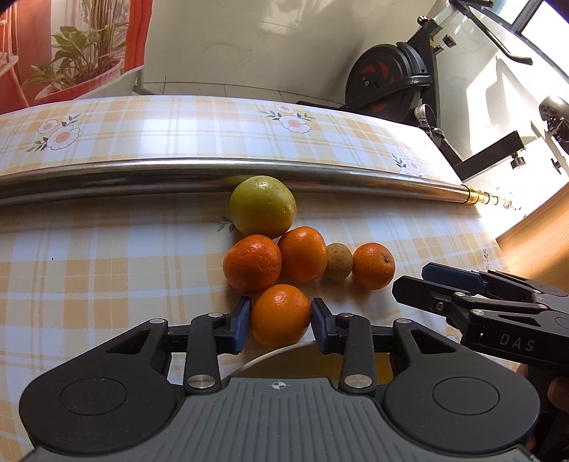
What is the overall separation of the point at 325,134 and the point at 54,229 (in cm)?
30.0

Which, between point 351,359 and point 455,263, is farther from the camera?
point 455,263

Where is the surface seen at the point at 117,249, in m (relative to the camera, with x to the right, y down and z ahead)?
(-0.111, 0.006, 0.159)

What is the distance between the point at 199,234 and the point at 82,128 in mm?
181

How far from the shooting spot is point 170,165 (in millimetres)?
174

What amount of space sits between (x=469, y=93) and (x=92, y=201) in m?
1.303

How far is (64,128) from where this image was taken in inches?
7.51

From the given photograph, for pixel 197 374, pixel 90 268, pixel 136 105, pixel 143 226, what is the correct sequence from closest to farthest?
pixel 197 374, pixel 90 268, pixel 143 226, pixel 136 105

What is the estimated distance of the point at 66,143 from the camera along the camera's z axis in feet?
0.602

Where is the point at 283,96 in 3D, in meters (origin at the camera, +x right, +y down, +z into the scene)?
(0.020, -0.736, 1.223)

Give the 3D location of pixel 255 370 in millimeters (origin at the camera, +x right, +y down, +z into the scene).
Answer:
(-12, 69, 129)

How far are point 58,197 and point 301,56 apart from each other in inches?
51.34

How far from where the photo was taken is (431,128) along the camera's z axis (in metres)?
0.600

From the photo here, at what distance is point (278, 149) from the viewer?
0.261m

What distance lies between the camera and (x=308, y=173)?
218 mm

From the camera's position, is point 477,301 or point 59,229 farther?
point 59,229

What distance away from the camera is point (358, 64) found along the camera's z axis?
3.358ft

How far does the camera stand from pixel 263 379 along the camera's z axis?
61 mm

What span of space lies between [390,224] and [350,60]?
1297 mm

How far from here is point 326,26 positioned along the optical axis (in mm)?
938

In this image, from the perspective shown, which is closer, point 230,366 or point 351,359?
point 351,359

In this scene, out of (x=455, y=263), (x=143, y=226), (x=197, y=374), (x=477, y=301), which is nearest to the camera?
(x=197, y=374)

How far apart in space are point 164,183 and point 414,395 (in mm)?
190
